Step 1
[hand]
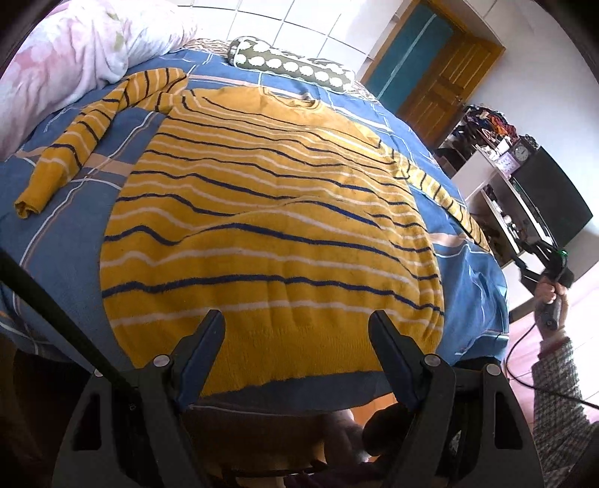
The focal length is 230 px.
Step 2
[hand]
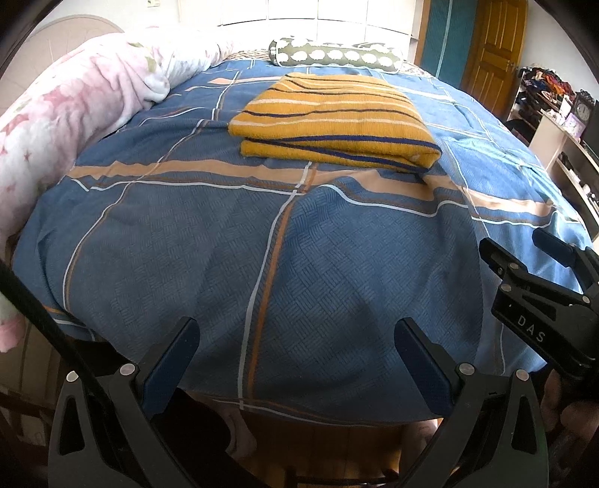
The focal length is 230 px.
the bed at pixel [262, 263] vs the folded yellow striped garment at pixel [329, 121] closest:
The bed.
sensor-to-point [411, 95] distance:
39.5 centimetres.
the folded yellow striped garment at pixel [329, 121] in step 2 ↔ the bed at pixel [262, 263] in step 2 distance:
14.6 centimetres.
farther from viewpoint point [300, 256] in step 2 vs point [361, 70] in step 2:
Point [361, 70] in step 2.
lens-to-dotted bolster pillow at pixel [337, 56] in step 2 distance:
48.4 centimetres.
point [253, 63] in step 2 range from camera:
54.7 centimetres.
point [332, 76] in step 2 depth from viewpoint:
27.1 centimetres.
